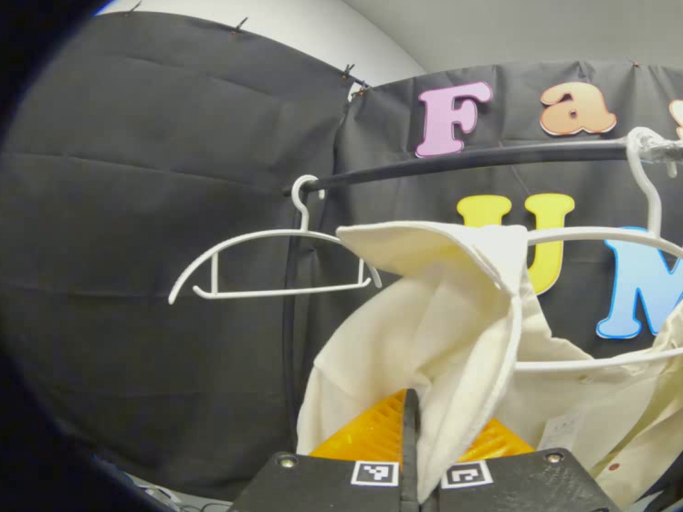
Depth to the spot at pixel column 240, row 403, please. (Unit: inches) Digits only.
34.7
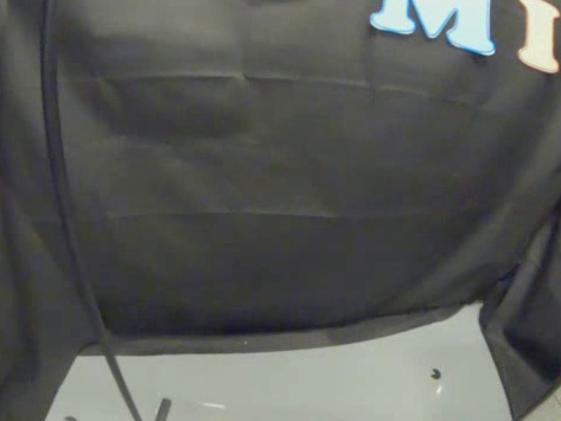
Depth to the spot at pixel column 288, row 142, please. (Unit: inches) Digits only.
35.3
